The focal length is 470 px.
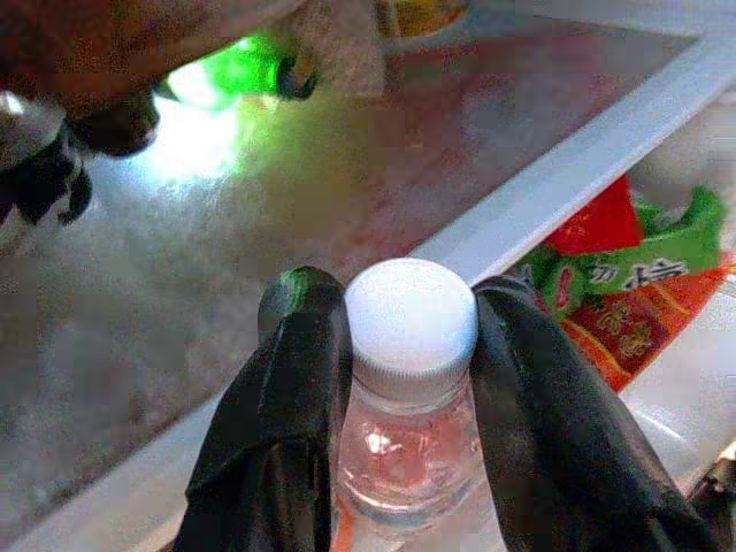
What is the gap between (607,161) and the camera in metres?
0.243

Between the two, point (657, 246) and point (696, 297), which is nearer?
point (657, 246)

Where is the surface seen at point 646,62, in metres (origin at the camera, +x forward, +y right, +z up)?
(0.301, 0.176, 0.135)

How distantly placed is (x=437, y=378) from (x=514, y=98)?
0.281m

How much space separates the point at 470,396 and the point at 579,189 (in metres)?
0.171

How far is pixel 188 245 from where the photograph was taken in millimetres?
269

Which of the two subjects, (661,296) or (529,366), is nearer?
(529,366)

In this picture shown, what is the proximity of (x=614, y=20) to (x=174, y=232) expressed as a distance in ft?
1.116

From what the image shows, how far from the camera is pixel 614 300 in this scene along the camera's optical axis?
39.0 centimetres

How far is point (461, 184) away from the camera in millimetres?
261

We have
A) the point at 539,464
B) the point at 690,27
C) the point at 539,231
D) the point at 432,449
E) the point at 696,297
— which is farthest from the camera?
the point at 696,297

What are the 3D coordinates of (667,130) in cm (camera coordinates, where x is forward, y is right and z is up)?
(25.5, 16.0, 7.8)

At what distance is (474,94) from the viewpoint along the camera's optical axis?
1.081ft

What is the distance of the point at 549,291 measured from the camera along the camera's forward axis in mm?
320

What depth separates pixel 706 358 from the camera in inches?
19.46

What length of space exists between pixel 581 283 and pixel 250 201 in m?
0.242

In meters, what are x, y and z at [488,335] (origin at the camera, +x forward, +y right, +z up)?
(0.083, 0.020, -0.011)

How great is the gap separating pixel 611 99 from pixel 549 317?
26.6 cm

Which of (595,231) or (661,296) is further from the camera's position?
(661,296)

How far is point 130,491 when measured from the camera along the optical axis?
16.0 cm

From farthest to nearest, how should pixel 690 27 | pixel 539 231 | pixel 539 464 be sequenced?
pixel 690 27 > pixel 539 231 > pixel 539 464

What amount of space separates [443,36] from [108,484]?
403mm

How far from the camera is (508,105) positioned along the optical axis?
312 mm
